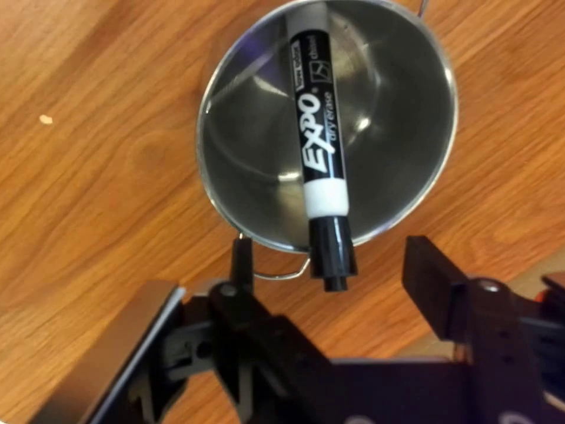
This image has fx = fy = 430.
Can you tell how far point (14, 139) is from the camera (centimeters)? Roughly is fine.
21 centimeters
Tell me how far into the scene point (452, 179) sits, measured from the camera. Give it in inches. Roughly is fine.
10 inches
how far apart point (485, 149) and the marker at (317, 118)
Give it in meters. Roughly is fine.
0.12 meters
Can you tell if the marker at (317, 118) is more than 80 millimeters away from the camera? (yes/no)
Yes
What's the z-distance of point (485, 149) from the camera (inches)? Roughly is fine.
10 inches
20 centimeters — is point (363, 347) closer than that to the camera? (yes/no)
No
